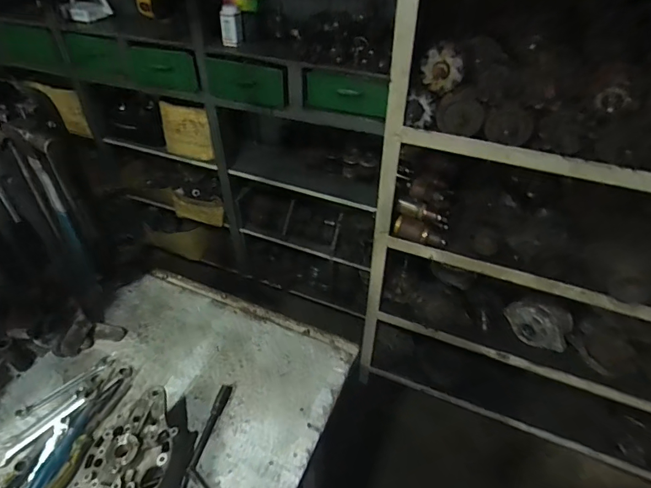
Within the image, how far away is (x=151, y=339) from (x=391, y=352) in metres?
0.99

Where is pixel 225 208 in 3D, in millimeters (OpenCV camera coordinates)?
(-406, -145, 1683)

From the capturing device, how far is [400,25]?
77.0 centimetres

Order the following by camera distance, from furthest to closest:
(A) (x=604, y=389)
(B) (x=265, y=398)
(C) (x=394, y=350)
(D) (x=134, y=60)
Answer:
(C) (x=394, y=350)
(D) (x=134, y=60)
(A) (x=604, y=389)
(B) (x=265, y=398)

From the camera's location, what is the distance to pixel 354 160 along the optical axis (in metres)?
1.46

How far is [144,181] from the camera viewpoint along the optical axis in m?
1.86

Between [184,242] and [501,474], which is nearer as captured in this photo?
[501,474]

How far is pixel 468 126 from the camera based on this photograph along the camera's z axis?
0.86m

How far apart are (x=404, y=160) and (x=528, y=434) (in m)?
1.08

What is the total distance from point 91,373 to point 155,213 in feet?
4.35

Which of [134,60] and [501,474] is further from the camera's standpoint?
[501,474]

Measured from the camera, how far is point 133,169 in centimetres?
182.6

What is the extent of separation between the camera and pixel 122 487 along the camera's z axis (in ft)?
1.75

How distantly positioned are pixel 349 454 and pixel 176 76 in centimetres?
137.5

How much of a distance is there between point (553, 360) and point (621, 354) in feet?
0.56

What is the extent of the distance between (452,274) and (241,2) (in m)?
1.04

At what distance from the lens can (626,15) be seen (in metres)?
0.70

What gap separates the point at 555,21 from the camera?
0.74 meters

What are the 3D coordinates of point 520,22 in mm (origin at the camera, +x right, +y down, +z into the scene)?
(357, -407, 773)

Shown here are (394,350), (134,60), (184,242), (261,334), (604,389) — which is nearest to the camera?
(261,334)

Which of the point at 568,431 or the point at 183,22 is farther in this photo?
the point at 568,431

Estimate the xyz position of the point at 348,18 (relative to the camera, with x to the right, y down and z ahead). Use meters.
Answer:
(0.062, -0.614, 1.136)

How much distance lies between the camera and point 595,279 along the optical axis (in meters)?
1.08
